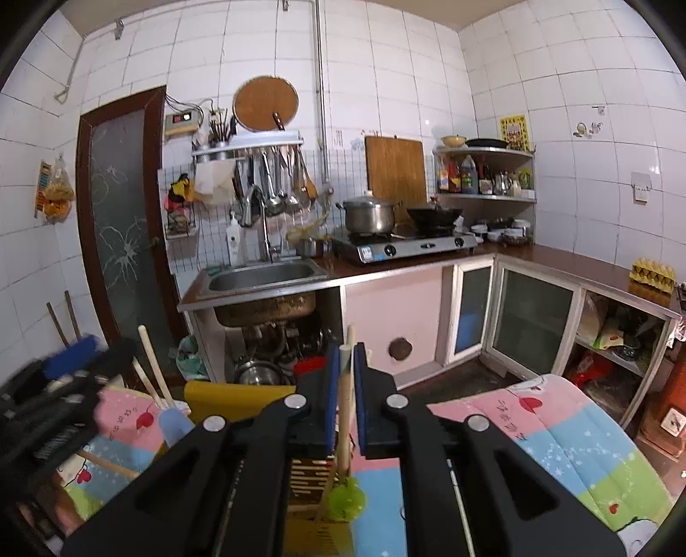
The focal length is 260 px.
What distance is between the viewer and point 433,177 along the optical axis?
5.559 feet

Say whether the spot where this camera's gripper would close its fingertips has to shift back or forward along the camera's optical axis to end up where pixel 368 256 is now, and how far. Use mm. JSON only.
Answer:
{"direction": "forward", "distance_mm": 954}

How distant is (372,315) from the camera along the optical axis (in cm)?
116.0

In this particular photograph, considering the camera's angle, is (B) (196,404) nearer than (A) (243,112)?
Yes

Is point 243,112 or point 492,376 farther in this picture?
point 492,376

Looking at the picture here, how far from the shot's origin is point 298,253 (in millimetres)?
1443

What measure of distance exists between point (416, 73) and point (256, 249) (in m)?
1.697

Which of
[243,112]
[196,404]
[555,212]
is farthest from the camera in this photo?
[555,212]

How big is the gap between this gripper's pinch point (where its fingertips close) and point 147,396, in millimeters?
447

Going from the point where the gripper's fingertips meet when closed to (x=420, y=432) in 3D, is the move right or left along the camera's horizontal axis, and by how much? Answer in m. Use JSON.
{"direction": "right", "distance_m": 0.020}

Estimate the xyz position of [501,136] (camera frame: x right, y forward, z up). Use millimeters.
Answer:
(1213, 1545, 1113)

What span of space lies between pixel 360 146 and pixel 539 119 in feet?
4.299

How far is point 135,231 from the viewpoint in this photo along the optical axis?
3.724 ft

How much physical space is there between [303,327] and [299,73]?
1.524 metres

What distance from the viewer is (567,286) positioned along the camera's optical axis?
2.888 feet

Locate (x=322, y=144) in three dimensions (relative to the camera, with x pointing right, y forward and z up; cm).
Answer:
(-12.4, 136.2, 78.3)

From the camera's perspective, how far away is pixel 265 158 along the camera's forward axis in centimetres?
122.8

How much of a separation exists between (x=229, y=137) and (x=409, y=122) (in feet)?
3.812

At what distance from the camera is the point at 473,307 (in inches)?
52.51

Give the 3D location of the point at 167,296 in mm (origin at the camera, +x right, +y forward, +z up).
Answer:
(-1022, 1284, -89)

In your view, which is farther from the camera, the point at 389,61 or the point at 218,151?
the point at 389,61

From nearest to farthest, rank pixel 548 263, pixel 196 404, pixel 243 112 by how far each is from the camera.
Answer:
pixel 196 404
pixel 548 263
pixel 243 112

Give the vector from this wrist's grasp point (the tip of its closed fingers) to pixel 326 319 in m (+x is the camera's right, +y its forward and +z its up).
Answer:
(-0.084, 1.090, -0.142)

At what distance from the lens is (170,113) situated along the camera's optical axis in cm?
100.2

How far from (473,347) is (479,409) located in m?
1.301

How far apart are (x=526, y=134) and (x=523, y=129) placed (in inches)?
1.95

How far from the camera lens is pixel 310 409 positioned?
78mm
